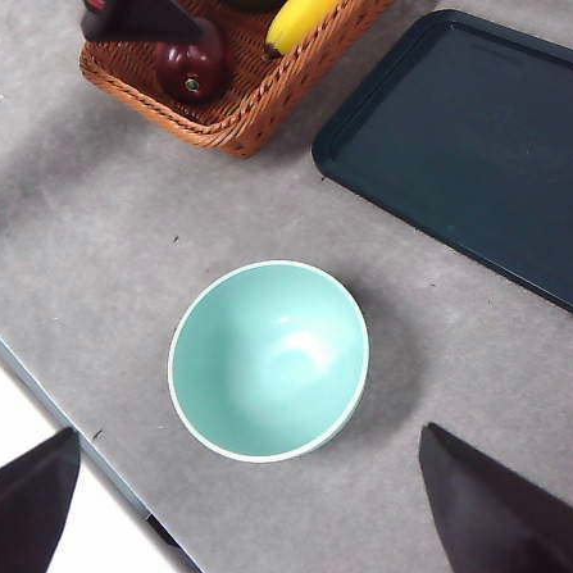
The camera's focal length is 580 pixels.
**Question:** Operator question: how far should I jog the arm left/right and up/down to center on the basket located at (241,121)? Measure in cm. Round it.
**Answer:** left: 1 and up: 5

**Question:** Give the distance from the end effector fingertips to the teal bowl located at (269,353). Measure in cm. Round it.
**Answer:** 26

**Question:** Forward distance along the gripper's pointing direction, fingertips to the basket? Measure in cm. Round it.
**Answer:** 31

